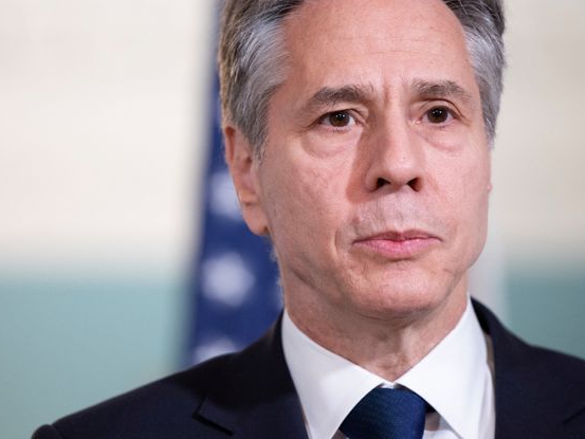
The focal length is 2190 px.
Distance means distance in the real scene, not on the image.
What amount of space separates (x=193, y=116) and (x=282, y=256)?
4439mm

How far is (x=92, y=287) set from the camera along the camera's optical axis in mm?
8394

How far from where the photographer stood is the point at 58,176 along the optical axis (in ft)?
27.7

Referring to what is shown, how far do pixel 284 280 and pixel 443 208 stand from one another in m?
0.59

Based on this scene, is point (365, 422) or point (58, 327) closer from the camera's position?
point (365, 422)

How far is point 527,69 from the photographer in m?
8.59

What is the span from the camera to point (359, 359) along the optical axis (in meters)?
4.09

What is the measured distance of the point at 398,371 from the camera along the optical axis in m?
4.06

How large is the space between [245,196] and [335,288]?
24.8 inches

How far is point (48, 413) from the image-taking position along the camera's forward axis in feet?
27.4

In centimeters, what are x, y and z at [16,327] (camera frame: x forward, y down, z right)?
(841, 42, -106)

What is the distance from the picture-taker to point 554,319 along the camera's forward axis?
28.1 ft

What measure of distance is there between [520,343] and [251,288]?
322cm

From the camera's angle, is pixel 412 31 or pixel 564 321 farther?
pixel 564 321

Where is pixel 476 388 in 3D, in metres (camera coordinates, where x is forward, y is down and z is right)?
(4.11, 0.32, 0.34)

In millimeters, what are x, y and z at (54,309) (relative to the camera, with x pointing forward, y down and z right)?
(8446, 347, -919)

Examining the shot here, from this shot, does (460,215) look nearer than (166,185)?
Yes

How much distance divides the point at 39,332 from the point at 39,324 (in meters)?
0.03

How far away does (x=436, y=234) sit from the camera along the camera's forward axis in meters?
3.80

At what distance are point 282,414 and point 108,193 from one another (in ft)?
14.7

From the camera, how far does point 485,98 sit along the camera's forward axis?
4281 millimetres
